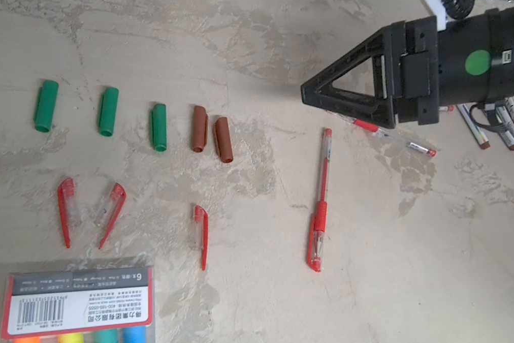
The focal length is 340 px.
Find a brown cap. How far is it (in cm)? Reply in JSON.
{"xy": [222, 138], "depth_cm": 32.3}
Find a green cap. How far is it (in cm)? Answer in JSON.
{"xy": [110, 96], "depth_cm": 30.2}
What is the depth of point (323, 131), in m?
0.38
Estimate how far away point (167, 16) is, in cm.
36.3
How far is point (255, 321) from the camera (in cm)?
28.2
